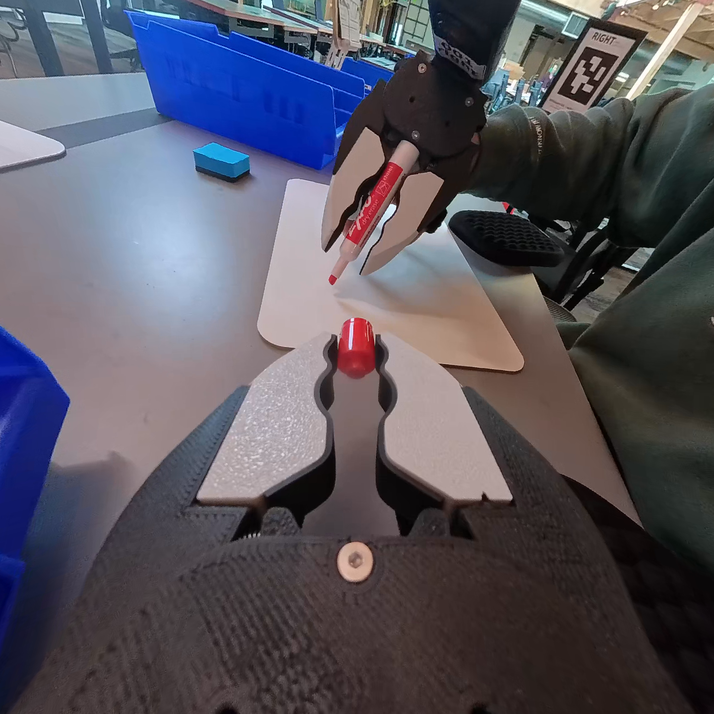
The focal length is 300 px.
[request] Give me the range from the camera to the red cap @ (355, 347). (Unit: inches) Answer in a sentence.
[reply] The red cap @ (355, 347) lies at roughly 5.1 inches from the camera.
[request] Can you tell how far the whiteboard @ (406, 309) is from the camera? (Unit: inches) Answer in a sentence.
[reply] The range from the camera to the whiteboard @ (406, 309) is 11.0 inches.
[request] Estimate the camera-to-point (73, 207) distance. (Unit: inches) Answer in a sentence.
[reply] The z-distance from the camera to point (73, 207) is 10.2 inches.
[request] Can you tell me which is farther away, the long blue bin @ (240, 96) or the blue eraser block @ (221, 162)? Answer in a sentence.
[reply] Of the long blue bin @ (240, 96) and the blue eraser block @ (221, 162), the one with the larger depth is the long blue bin.
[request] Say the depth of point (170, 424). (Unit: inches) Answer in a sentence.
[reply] Seen from the camera, point (170, 424) lies at a depth of 6.3 inches.
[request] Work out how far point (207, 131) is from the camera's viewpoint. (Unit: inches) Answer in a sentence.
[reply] In this image, the depth of point (207, 131) is roughly 18.4 inches.
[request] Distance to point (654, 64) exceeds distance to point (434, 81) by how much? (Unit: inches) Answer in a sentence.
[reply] The additional distance from the camera to point (654, 64), beyond point (434, 81), is 163.7 inches.
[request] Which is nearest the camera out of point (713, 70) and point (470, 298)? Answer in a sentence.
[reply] Depth-wise, of point (713, 70) and point (470, 298), the nearer is point (470, 298).
